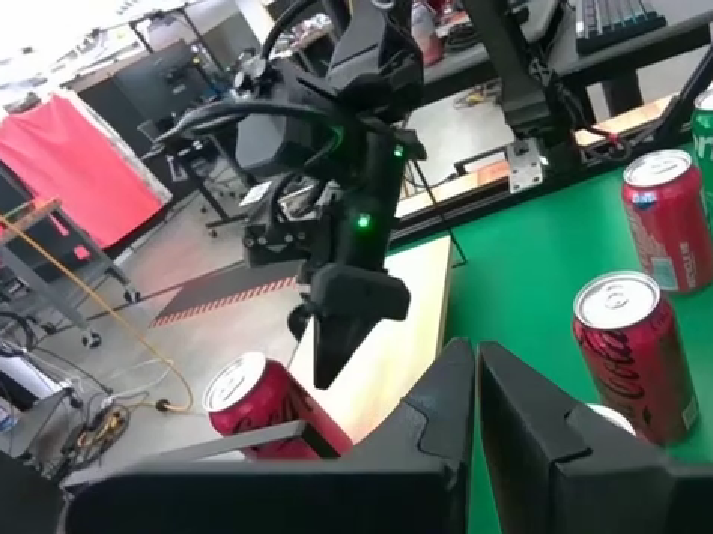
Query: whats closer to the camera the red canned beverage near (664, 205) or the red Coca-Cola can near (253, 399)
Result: The red Coca-Cola can
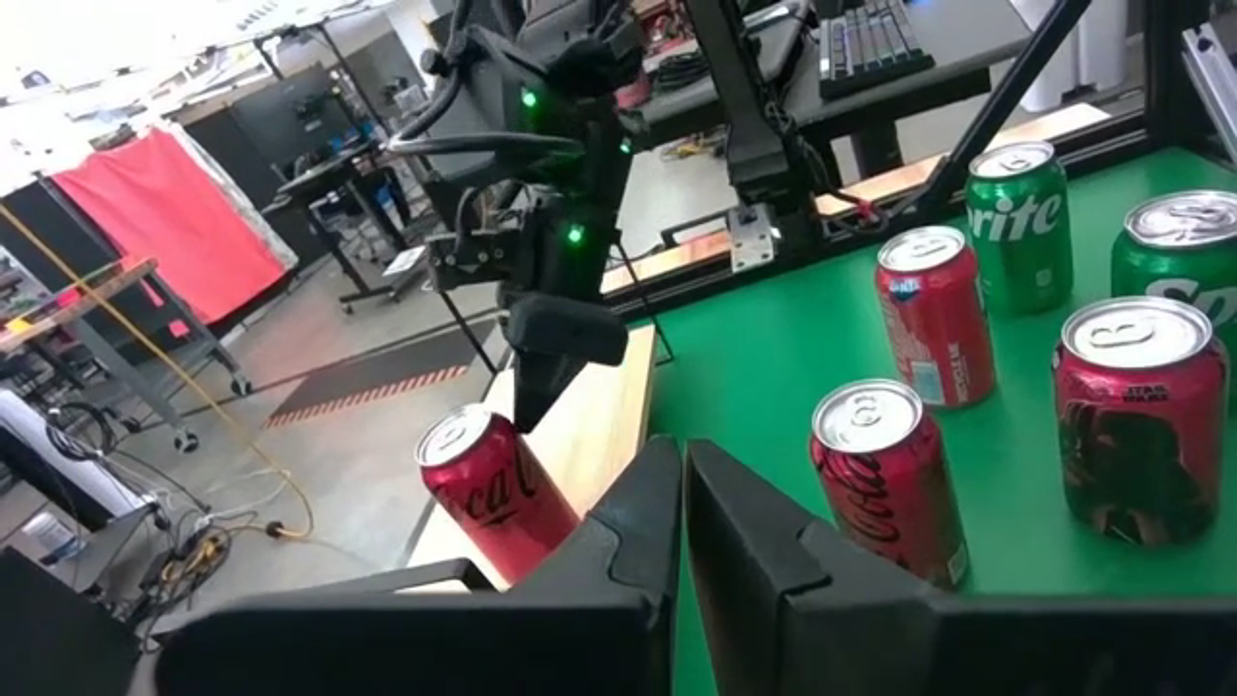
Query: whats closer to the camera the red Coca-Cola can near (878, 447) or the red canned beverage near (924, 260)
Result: The red Coca-Cola can
